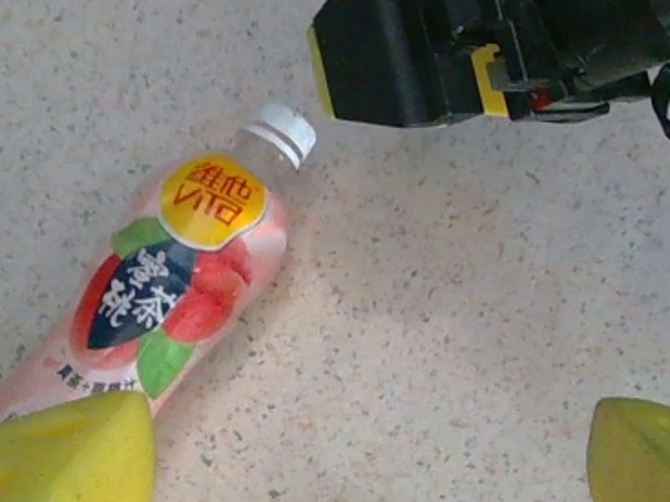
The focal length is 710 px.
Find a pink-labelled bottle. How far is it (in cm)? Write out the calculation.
Position in the image: (196, 251)
Edges: (102, 249), (221, 337)
Span in pixels = √((221 − 102)² + (337 − 249)²) = 148 px
Actual span ≈ 5.7 cm
Distance from the camera = focal length × actual span / span in pixels = 710 × 5.7 / 148 = 27.3 cm
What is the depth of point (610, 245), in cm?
34.7
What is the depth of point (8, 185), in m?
0.35
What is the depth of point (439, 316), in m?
0.33
